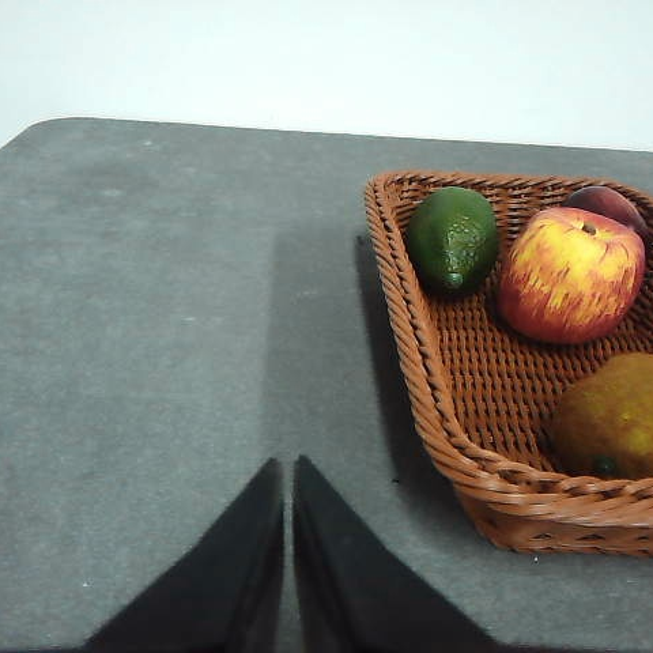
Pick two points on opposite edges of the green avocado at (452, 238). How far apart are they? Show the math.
Actual size ≈ 6.9 cm
Edges: (439, 189), (467, 295)
Size in pixels = √((467 − 439)² + (295 − 189)²) = 110 px
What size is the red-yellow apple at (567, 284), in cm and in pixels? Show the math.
Actual size ≈ 7.4 cm
Edges: (548, 342), (591, 213)
Size in pixels = √((591 − 548)² + (342 − 213)²) = 136 px
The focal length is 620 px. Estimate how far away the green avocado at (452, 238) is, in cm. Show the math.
Distance from the camera = focal length × actual size / size in pixels = 620 × 6.9 / 110 = 38.9 cm
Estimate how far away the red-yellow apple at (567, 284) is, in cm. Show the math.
Distance from the camera = focal length × actual size / size in pixels = 620 × 7.4 / 136 = 33.7 cm
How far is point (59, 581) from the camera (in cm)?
22.3
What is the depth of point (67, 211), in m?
0.482
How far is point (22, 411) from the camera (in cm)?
29.3
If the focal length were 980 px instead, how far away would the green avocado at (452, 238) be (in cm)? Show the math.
Distance from the camera = focal length × actual size / size in pixels = 980 × 6.9 / 110 = 61.5 cm
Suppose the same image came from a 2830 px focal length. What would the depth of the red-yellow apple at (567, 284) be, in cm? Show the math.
Distance from the camera = focal length × actual size / size in pixels = 2830 × 7.4 / 136 = 154.0 cm
